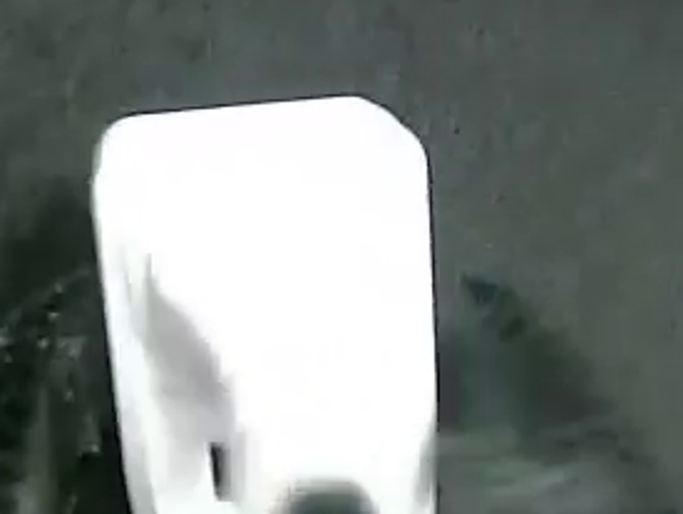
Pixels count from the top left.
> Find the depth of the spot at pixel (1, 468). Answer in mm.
I'd estimate 98mm.
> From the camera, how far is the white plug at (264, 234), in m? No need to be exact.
The white plug at (264, 234) sits about 0.11m away.
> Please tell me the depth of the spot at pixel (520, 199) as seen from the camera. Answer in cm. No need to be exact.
Its depth is about 19cm.
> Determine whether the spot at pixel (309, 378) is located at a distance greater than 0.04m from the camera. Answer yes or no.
yes
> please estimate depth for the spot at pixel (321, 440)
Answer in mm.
Estimated at 102mm.
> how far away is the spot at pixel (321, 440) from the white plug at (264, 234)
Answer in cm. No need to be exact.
It comes to 2cm.
